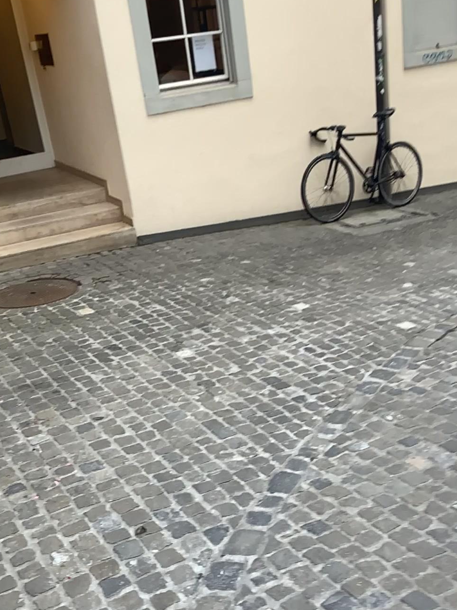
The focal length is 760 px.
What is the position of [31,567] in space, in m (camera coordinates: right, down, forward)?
(-0.68, 0.91, 2.60)

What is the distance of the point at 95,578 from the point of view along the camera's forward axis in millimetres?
2508

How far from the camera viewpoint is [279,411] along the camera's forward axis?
11.9ft

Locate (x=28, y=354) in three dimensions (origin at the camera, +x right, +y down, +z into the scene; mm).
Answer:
(-1219, 303, 4651)

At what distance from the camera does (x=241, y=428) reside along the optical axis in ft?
11.4

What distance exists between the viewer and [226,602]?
231 centimetres

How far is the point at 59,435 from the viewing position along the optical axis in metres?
3.55

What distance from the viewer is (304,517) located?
2.74 m

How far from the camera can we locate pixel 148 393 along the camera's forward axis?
12.9 feet

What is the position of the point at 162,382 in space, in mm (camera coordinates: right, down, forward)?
(-352, 418, 4057)

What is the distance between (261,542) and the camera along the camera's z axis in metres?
2.62

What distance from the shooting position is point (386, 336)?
4.51m
